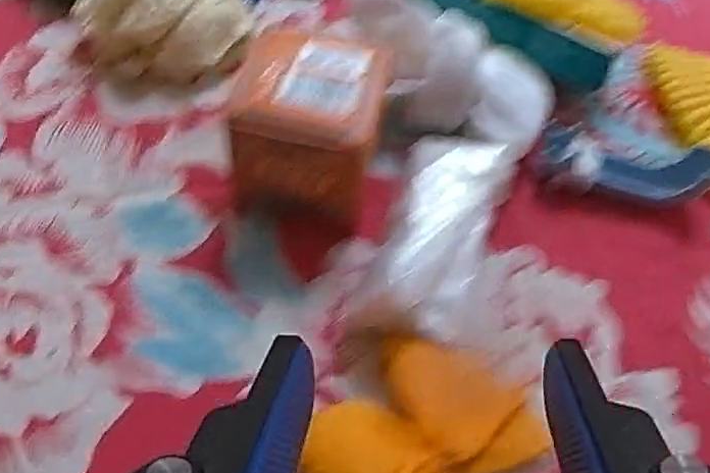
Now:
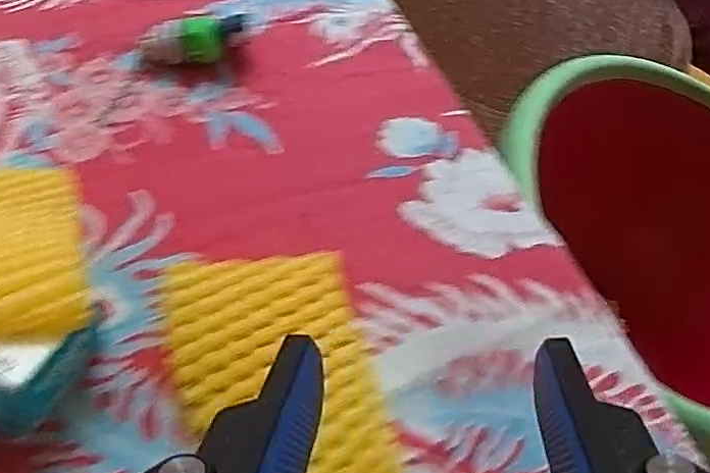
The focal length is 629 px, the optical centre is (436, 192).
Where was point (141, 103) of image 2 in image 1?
out of view
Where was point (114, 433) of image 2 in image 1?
[619, 126]
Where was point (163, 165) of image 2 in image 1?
hidden
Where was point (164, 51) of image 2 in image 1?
out of view
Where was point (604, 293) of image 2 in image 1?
out of view
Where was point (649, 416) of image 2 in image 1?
out of view
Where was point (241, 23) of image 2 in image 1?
out of view
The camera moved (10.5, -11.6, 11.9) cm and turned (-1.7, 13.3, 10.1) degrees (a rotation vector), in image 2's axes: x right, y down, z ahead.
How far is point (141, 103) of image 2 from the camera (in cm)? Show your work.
Match in image 1: out of view, so can't triangulate
Depth ≈ 23.4 cm
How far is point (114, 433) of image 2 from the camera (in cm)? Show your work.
Match in image 1: (619, 126)
Lens distortion: too large to triangulate
Depth ≈ 15.7 cm
